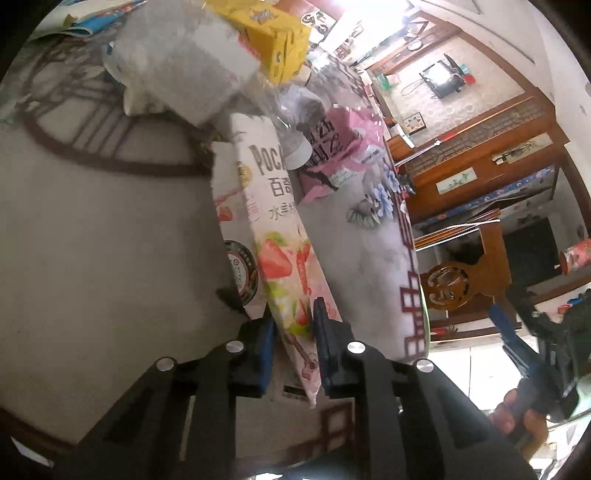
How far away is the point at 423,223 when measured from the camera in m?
2.288

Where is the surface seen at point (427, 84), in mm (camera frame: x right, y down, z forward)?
(1876, -2349, 2180)

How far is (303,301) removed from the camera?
0.111 meters

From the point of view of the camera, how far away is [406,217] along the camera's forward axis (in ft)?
1.238

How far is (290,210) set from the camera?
11.9 cm

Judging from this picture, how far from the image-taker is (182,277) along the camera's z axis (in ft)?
0.430

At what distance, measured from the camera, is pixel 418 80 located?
2305 mm

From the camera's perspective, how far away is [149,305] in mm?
113

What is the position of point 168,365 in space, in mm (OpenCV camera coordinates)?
(-45, 41, 63)

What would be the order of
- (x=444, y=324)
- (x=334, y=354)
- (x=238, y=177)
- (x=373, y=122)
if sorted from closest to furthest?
(x=334, y=354)
(x=238, y=177)
(x=373, y=122)
(x=444, y=324)

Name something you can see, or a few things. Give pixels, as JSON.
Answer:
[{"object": "tabletop", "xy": [92, 240]}]

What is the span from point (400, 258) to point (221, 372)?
0.310 meters

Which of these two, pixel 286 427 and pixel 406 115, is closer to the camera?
pixel 286 427

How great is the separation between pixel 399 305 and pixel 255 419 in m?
0.232

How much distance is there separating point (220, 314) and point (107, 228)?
9.5cm

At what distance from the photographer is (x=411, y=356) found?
0.860 ft

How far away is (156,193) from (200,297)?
7.8 centimetres

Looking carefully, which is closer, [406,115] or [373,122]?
[373,122]
